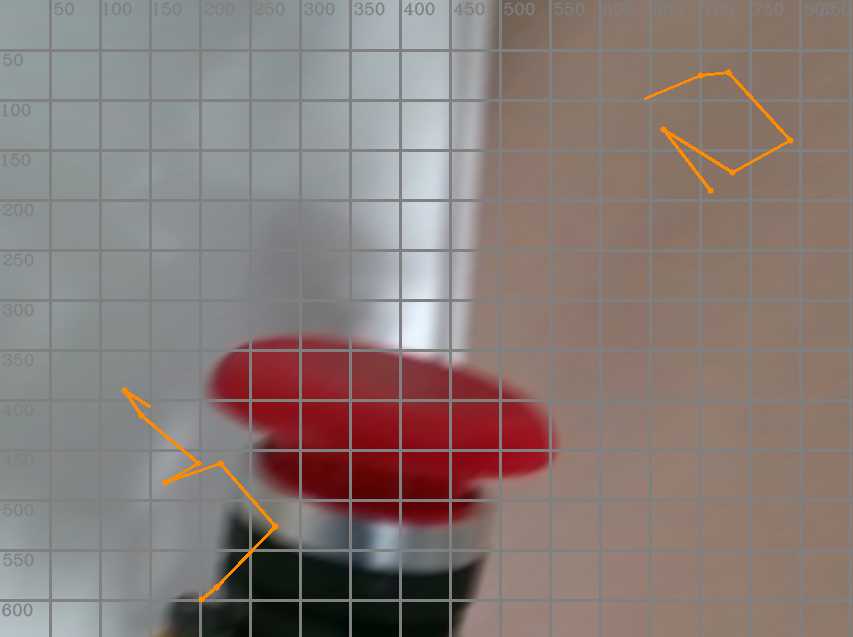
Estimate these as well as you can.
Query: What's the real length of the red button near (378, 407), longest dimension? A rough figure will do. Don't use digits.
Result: Four centimetres.
